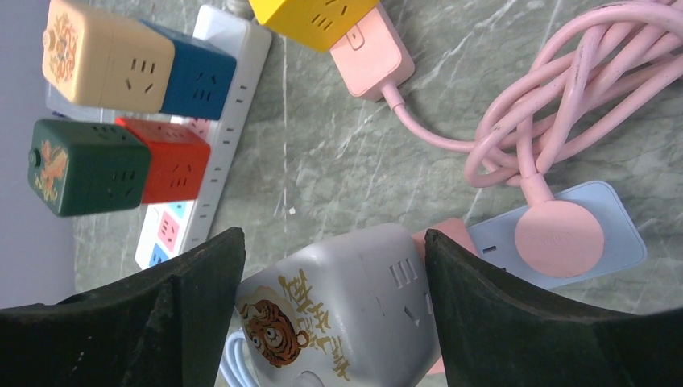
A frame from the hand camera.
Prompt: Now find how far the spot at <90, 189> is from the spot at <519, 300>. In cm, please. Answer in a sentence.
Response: A straight line from the spot at <519, 300> to the spot at <90, 189> would be 28.0 centimeters long.

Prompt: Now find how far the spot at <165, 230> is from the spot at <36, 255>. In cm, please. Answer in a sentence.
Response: A straight line from the spot at <36, 255> to the spot at <165, 230> would be 38.5 centimeters long.

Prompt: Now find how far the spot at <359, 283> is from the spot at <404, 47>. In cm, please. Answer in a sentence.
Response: A straight line from the spot at <404, 47> to the spot at <359, 283> would be 17.7 centimeters long.

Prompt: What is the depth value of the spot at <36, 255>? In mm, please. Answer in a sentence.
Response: The z-distance from the camera to the spot at <36, 255> is 577 millimeters.

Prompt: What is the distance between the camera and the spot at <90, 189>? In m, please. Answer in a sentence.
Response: The distance from the camera to the spot at <90, 189> is 0.246 meters.

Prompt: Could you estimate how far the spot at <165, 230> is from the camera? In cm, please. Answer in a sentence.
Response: The depth of the spot at <165, 230> is 37.7 centimeters.

